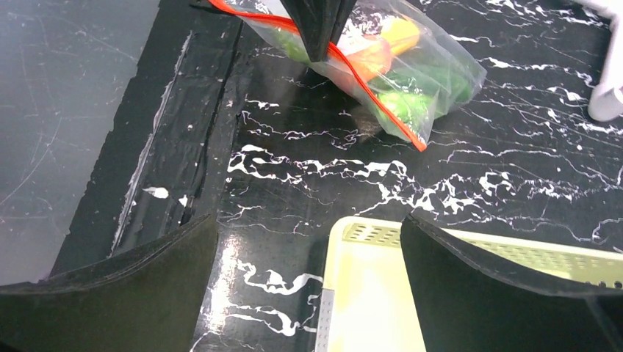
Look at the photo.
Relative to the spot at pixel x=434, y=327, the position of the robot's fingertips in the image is higher.
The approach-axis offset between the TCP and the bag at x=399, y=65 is 220mm.
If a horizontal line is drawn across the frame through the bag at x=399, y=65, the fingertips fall below it.
